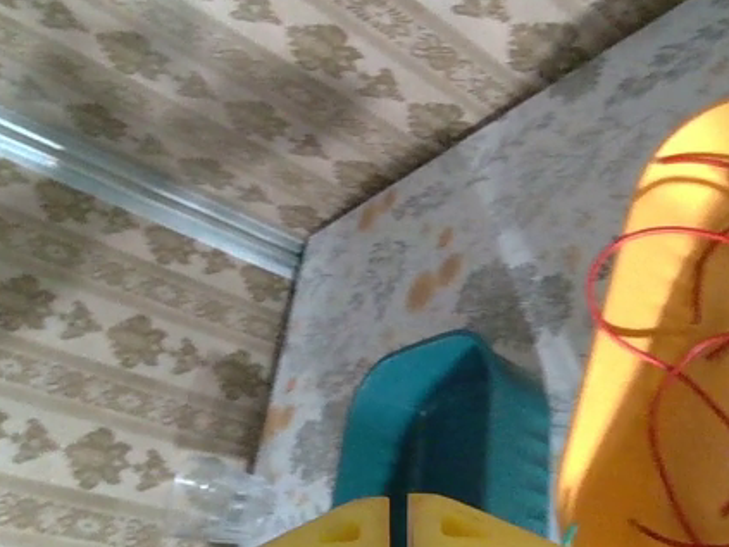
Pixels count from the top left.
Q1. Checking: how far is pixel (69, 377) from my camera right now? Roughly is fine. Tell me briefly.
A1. Maybe 77 centimetres.

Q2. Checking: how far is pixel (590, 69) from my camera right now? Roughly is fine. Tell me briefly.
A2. Maybe 53 centimetres.

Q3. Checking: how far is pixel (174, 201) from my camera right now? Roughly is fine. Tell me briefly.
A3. Maybe 87 centimetres.

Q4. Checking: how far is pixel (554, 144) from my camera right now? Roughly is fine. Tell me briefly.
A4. Maybe 53 centimetres.

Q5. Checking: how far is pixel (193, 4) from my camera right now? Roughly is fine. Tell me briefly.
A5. Maybe 59 centimetres.

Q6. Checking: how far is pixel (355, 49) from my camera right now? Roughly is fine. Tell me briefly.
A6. Maybe 60 centimetres.

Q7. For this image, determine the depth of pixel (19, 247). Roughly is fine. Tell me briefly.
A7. 78 centimetres.

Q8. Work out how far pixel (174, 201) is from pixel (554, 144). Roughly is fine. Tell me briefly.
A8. roughly 52 centimetres

